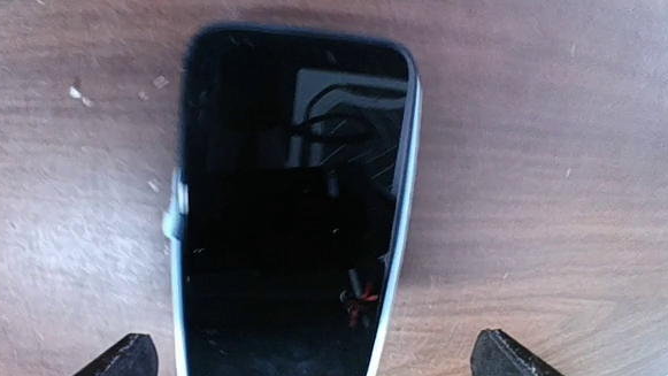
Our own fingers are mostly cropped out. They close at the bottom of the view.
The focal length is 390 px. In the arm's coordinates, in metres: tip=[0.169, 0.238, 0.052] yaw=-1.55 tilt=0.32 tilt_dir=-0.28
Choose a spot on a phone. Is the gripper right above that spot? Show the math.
Phone: pixel (288, 214)
Spot straight below the gripper: (302, 296)
Gap right in the image ≈ -0.004 m
Gap up in the image ≈ 0.030 m
Image right, in the arm's axes = (cos(yaw), sin(yaw)) = (cos(-1.55), sin(-1.55)) = (0.021, -1.000)
Image up, in the arm's axes = (-sin(yaw), cos(yaw)) = (1.000, 0.021)
Move = gap right × image right + gap up × image up = -0.004 × (0.021, -1.000) + 0.030 × (1.000, 0.021) = (0.030, 0.005) m
Target = tip + move = (0.169, 0.238) + (0.030, 0.005) = (0.199, 0.243) m
Distance to move = √(0.030² + 0.005²) = 0.030 m
Lined up (within 0.02 m)? 0.030 ≥ 0.02, so no
